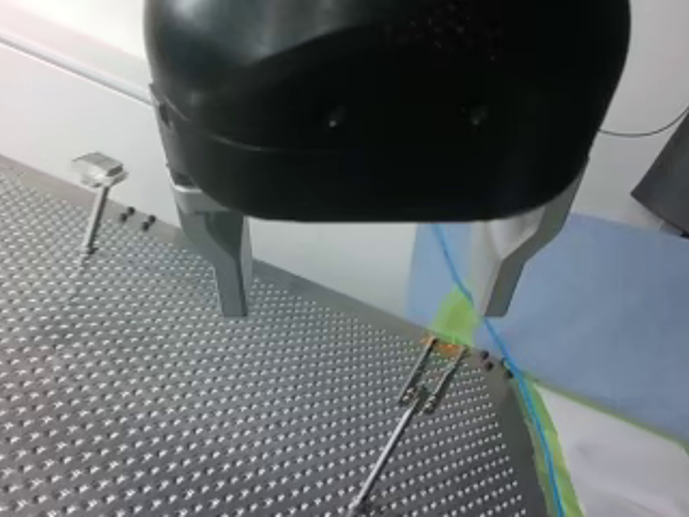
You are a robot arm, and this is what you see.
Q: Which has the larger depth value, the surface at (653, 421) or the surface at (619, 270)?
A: The surface at (619, 270).
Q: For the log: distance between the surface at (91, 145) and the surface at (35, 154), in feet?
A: 0.4 ft.
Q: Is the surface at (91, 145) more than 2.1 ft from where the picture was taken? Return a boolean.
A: True
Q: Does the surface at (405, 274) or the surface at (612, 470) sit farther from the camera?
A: The surface at (405, 274).
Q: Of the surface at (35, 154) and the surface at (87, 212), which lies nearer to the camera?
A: The surface at (87, 212).
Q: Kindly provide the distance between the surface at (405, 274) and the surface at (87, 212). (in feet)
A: 2.1 ft.
